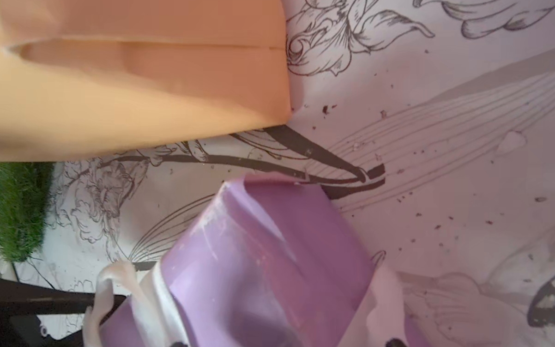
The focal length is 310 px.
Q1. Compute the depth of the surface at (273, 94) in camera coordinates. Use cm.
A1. That's 16.0 centimeters.

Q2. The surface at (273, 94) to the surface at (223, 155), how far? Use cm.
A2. Close to 6.8 centimeters.

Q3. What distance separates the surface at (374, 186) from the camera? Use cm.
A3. About 15.5 centimeters.

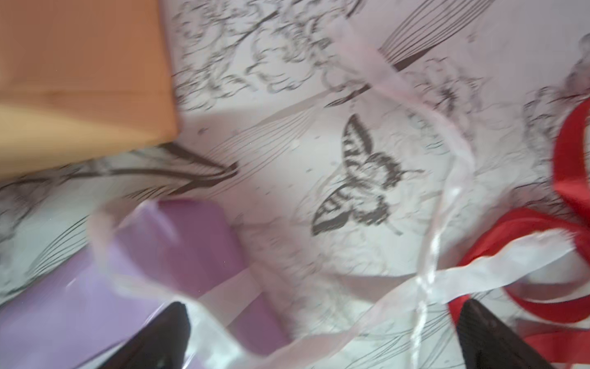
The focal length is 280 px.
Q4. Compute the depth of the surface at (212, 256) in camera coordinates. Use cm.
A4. That's 19.1 centimeters.

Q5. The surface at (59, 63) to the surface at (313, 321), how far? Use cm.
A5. Close to 22.0 centimeters.

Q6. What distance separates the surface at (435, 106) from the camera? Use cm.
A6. About 19.1 centimeters.

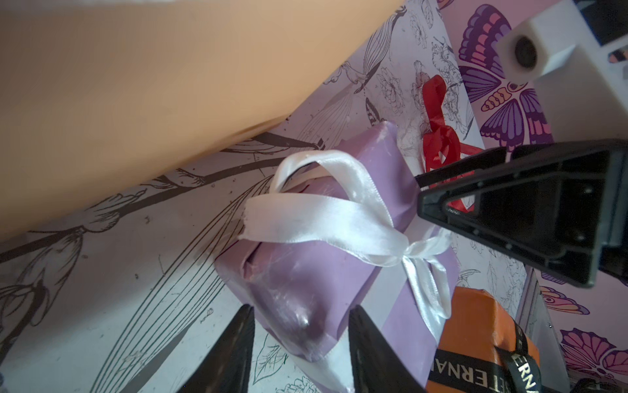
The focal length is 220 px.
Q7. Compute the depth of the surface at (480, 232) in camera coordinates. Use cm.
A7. That's 13.2 centimeters.

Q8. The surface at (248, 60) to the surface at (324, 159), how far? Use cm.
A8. Close to 5.7 centimeters.

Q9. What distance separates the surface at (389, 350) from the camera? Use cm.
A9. About 7.0 centimeters.

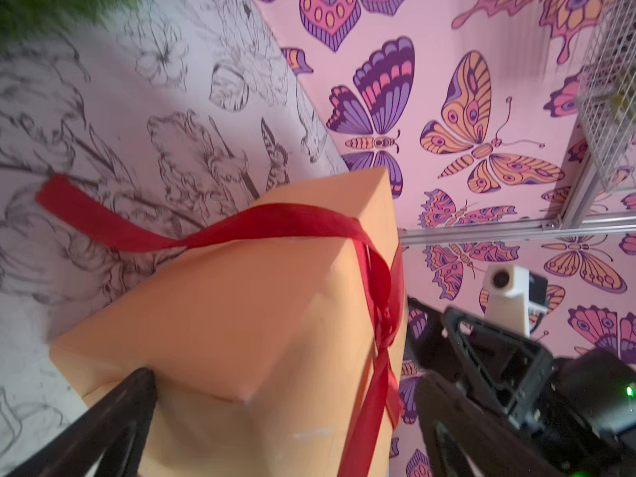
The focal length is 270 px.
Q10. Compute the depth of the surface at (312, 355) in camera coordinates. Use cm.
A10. That's 10.8 centimeters.

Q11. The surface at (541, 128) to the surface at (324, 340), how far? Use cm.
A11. Close to 58.6 centimeters.

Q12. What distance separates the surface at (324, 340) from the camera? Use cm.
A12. About 11.6 centimeters.

